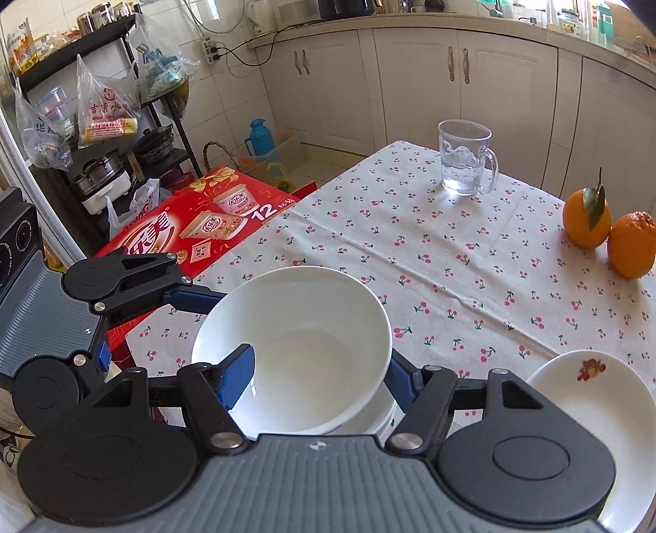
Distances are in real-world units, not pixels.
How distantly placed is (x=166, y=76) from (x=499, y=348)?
127.3cm

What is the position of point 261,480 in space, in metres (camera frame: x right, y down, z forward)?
(-0.010, 0.034, 0.044)

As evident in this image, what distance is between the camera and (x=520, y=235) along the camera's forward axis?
332mm

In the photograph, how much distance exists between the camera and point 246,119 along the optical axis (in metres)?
1.63

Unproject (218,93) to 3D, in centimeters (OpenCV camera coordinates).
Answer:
(-56.0, -106.2, 141.8)

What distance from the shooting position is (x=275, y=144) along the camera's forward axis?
170.2cm

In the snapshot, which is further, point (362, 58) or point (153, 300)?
point (362, 58)

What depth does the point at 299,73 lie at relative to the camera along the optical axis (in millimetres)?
1342

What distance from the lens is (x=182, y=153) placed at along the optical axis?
1225 mm

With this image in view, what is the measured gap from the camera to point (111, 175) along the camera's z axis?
3.155 ft

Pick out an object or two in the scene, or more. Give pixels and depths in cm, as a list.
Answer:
- red carton (192, 229): 52.4 cm
- white bowl (303, 340): 17.0 cm

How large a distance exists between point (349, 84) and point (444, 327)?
1.35 metres

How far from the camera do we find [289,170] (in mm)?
1686

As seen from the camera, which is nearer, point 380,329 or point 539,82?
point 380,329

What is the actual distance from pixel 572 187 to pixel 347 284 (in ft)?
3.74

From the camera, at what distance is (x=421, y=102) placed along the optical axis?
40.78 inches

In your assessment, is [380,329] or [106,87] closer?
[380,329]

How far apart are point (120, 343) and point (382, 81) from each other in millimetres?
1311
